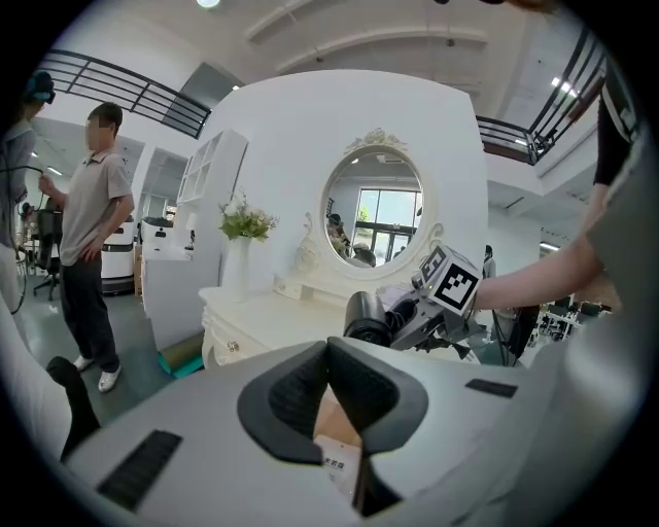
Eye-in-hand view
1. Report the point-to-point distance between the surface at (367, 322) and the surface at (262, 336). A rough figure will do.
283 mm
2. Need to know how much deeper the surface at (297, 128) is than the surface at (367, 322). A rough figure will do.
665 mm
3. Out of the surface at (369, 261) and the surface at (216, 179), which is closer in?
the surface at (369, 261)
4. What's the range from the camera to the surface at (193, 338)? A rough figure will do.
916 mm
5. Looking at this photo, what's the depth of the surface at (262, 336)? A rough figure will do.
352 mm
